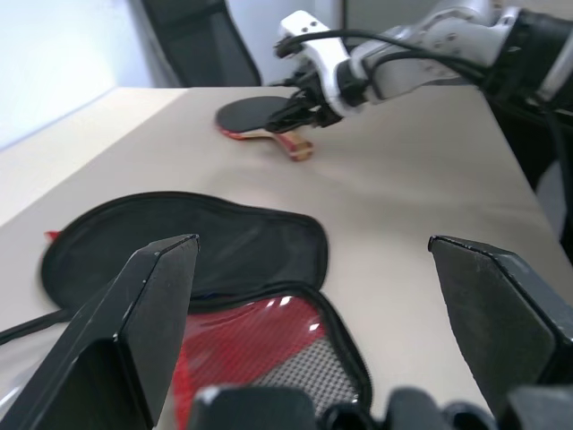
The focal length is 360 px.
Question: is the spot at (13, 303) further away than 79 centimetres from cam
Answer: No

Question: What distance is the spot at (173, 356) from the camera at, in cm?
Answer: 7.9 centimetres

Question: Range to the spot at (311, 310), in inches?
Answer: 10.4 inches

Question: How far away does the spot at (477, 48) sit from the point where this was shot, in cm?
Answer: 28.1 centimetres

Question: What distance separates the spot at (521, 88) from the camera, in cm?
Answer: 27.5 centimetres

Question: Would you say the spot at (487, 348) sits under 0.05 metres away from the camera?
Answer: No

